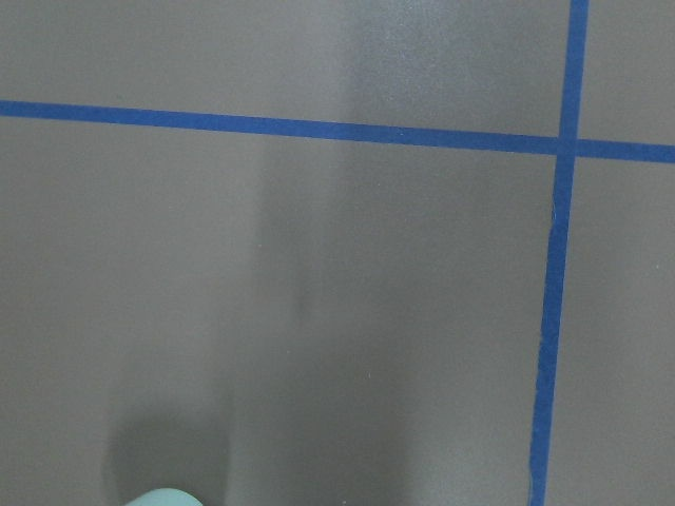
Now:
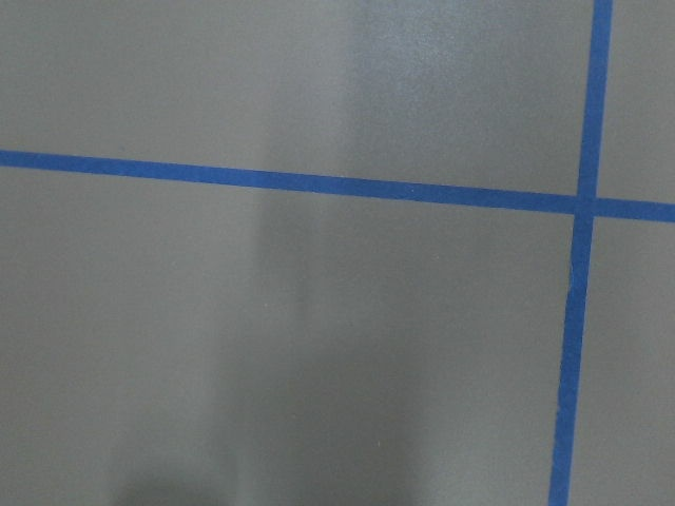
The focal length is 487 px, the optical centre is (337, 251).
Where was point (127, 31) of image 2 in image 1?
out of view
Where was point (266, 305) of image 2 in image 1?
[261, 246]
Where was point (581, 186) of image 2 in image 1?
[563, 128]
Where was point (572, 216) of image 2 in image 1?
[554, 157]
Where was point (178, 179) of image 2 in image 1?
[175, 126]
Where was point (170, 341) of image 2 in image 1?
[168, 282]
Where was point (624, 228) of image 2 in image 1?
[604, 167]
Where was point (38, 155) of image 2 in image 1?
[38, 105]
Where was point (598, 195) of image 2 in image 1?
[579, 136]
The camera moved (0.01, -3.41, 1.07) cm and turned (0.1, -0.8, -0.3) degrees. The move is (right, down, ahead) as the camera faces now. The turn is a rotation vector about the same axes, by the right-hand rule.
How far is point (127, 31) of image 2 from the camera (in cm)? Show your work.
Match in image 1: out of view, so can't triangulate
Depth by eye ≈ 29.9 cm
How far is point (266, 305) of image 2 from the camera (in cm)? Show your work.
Match in image 1: (261, 246)
Lens distortion: small
Without the rotation = (261, 246) rotated by (-0.1, 0.8, 0.3) degrees = (268, 246)
Disparity in y = 246 - 305 = -59 px
Pixels from centre = 246 - 251 = -5 px
Depth = (focal length * move down - pixels from centre * move ahead) / disparity = (487 * (-3.41) - (-5) * 1.07) / (-59) = (-1660.67 - (-5.35)) / (-59) = -1655.32 / (-59) = 28.1 cm
